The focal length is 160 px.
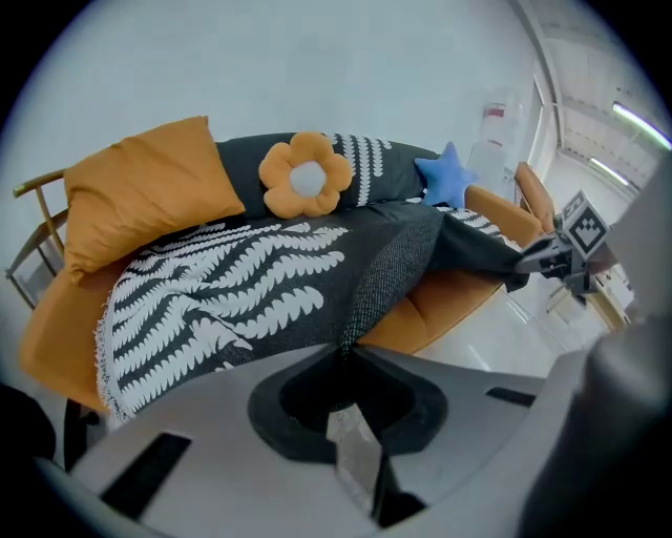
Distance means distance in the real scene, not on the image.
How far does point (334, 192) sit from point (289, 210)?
0.17m

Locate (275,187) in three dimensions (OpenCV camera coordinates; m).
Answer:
(-0.196, -0.252, 0.443)

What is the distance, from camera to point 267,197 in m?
0.46

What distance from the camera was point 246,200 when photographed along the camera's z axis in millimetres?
452

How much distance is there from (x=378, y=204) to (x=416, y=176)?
0.28 m

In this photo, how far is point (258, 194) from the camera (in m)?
0.47

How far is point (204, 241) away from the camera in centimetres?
37.6

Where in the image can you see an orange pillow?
(148, 190)

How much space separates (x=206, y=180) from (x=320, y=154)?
0.34 meters

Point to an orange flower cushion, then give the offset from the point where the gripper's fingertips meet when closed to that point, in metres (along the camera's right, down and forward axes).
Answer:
[306,178], offset (-0.112, -0.343, 0.352)

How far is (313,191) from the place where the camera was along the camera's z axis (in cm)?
49.6

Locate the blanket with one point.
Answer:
(264,285)

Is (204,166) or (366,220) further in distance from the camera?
(366,220)

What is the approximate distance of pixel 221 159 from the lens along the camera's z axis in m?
0.36

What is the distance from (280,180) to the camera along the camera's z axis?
0.44 meters

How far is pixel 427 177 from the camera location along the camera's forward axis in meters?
0.64

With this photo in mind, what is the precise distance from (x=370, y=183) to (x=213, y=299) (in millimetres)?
663

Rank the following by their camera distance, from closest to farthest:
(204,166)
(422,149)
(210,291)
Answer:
(210,291) < (204,166) < (422,149)

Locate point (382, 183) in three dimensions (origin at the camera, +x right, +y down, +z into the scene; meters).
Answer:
(0.194, -0.374, 0.633)

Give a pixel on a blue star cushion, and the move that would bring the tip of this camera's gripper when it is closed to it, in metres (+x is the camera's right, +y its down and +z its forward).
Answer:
(446, 180), offset (0.505, -0.471, 0.497)
